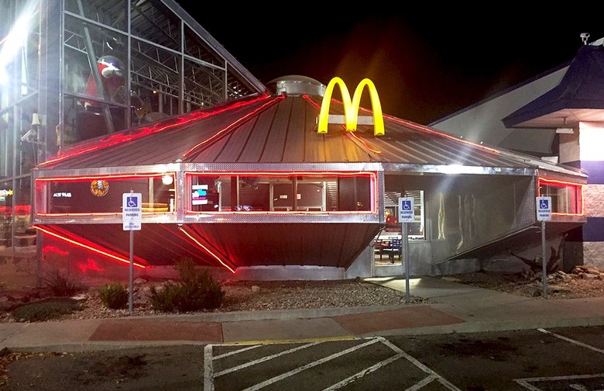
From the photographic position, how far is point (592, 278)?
15289 mm

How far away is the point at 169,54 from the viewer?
24375mm

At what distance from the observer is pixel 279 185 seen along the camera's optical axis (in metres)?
15.1

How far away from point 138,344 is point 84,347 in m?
0.86

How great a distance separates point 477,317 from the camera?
33.3ft

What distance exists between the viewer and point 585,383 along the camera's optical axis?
21.3 ft

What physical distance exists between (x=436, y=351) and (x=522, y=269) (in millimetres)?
10586

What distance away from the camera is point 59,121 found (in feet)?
50.9

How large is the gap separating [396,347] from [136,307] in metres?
6.04

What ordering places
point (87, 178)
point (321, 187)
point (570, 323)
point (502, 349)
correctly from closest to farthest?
point (502, 349)
point (570, 323)
point (87, 178)
point (321, 187)

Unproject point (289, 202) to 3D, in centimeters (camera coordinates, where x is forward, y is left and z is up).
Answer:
(1503, 39, -22)

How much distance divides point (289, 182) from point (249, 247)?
107 inches

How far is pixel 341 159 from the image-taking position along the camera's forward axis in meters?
11.8

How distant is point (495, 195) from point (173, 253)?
9765 millimetres

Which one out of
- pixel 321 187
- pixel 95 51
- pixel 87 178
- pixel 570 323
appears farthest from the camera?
pixel 95 51

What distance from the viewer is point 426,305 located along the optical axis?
1143cm

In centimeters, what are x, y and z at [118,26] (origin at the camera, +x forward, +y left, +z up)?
(2114, 779, 716)

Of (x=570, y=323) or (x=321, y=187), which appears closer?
(x=570, y=323)

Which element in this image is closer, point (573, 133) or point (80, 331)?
point (80, 331)

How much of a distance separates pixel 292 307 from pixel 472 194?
27.3 feet

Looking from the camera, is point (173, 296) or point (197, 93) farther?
point (197, 93)

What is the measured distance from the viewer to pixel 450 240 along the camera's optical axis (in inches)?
654

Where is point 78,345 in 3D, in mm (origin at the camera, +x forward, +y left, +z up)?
(8375, 3764, -2524)
